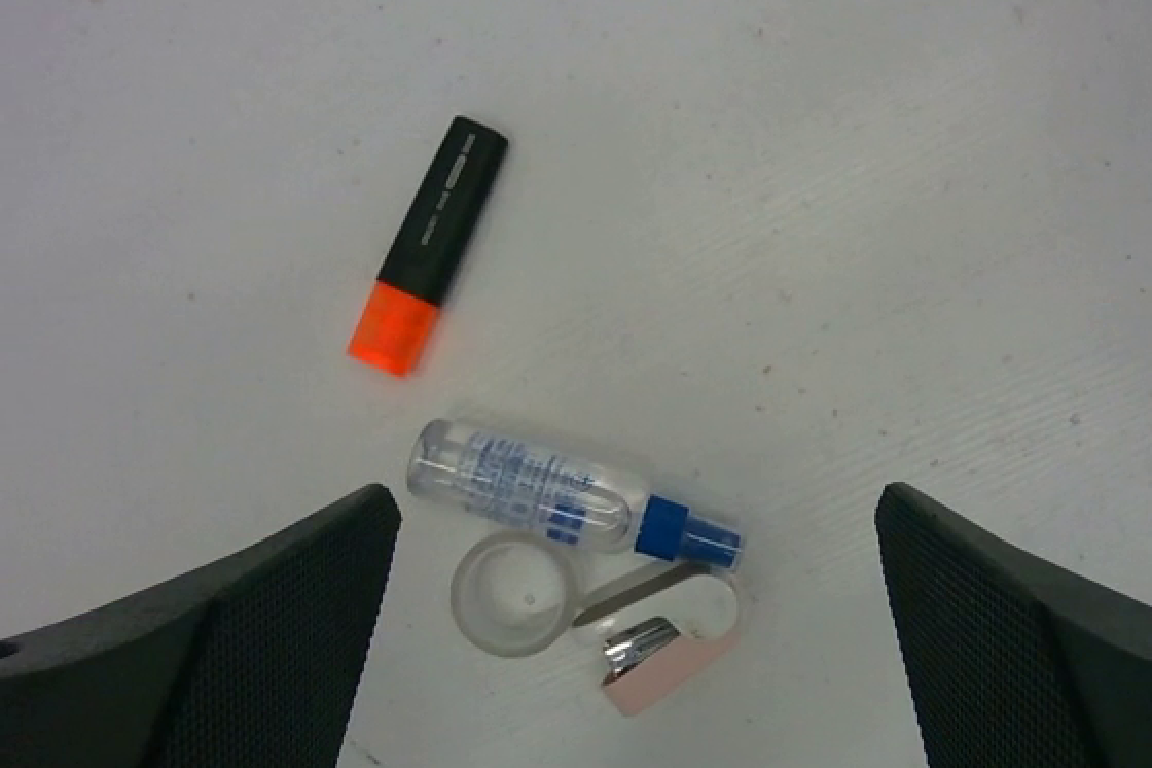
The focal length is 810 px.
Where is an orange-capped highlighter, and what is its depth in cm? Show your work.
Location: (422, 262)
Edge pixels: (378, 365), (482, 126)
Size in pixels = √((482 - 378)² + (365 - 126)²) = 261 px
Actual size ≈ 10.2 cm
Distance from the camera = focal length · actual size / size in pixels = 810 · 10.2 / 261 = 31.7 cm
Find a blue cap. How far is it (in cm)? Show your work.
Location: (673, 534)
Edge pixels: (643, 522), (740, 550)
Size in pixels = √((740 - 643)² + (550 - 522)²) = 101 px
Actual size ≈ 3.8 cm
Distance from the camera = focal length · actual size / size in pixels = 810 · 3.8 / 101 = 30.5 cm
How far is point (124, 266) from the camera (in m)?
0.334
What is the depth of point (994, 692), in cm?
10.0
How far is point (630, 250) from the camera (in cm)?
32.2
